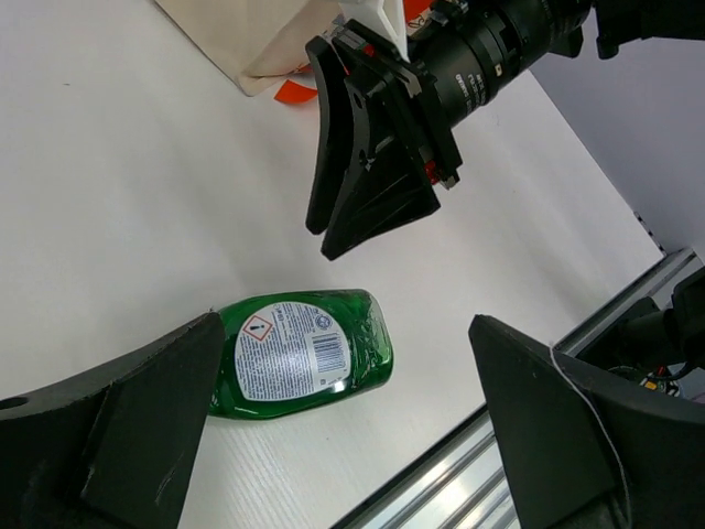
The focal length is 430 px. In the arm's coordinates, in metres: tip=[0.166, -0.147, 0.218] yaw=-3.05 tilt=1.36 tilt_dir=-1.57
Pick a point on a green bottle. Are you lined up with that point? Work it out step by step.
Green bottle: at (302, 349)
Spot straight below the gripper: (244, 404)
Error right in the picture ≈ 0.035 m
Error up in the picture ≈ 0.040 m
Picture right, in the arm's axes = (cos(yaw), sin(yaw)) = (cos(-3.05), sin(-3.05)) = (-0.996, -0.091)
Picture up, in the arm's axes = (-sin(yaw), cos(yaw)) = (0.091, -0.996)
Move = error right × picture right + error up × picture up = 0.035 × (-0.996, -0.091) + 0.040 × (0.091, -0.996) = (-0.031, -0.043) m
Goal = tip + move = (0.166, -0.147) + (-0.031, -0.043) = (0.135, -0.190) m
Distance to move = √((-0.031)² + (-0.043)²) = 0.053 m
Lined up (within 0.02 m)? 0.053 ≥ 0.02, so no
